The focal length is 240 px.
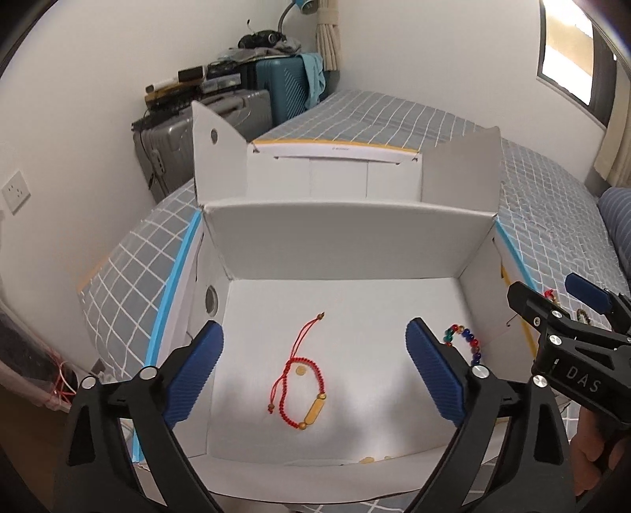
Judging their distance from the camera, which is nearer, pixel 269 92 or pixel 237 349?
pixel 237 349

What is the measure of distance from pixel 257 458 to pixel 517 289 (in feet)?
0.86

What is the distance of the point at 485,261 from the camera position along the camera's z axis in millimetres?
252

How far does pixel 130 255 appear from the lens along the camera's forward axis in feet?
1.07

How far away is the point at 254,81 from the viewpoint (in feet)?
2.35

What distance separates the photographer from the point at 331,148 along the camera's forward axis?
0.42 metres

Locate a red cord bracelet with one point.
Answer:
[302, 389]

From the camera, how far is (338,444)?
0.607ft

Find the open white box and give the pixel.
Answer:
(347, 233)

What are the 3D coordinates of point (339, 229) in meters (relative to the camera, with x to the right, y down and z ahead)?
(0.027, -0.030, 0.248)

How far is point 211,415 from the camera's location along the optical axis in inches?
7.78

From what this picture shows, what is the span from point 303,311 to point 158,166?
605mm

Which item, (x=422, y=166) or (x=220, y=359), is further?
(x=422, y=166)

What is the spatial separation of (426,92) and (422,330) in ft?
4.00

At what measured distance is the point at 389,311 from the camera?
0.932ft

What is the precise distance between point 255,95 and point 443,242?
2.470 feet

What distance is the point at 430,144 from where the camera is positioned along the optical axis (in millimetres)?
709

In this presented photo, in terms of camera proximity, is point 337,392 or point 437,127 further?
point 437,127

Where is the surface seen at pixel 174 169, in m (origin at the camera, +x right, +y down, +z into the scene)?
(-0.381, -0.244, 0.553)
